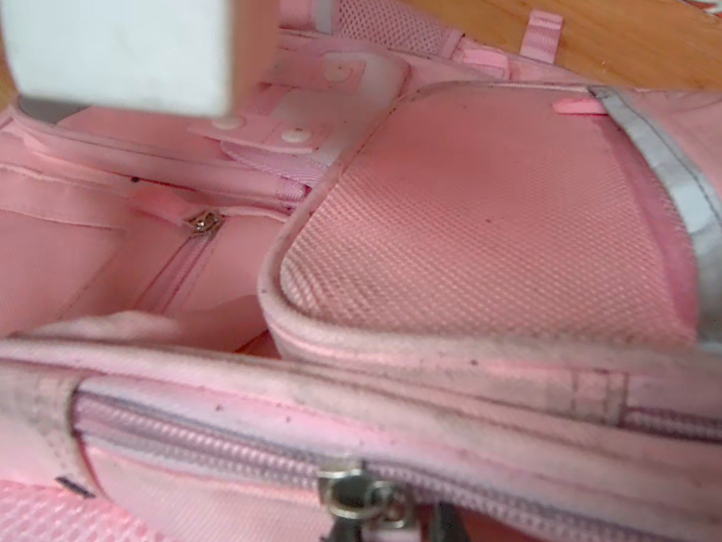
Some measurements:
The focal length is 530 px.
Q: Which one's nearer, point [623, 242] or the metal zip slider located at [360, 497]?
A: The metal zip slider located at [360, 497].
Q: Along the viewing direction, how far away is point [315, 426]? Give it in m.
A: 0.098 meters.
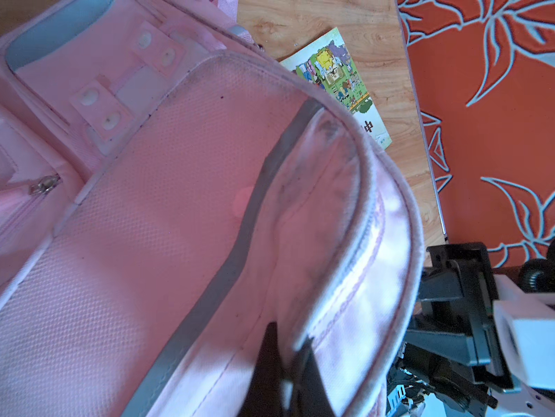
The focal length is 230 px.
Q: Which one's nearer, point [44, 195] or point [511, 207]?
A: Point [44, 195].
Q: Along the viewing direction, how far away is point [553, 307]? Give it in m.
A: 0.115 meters.
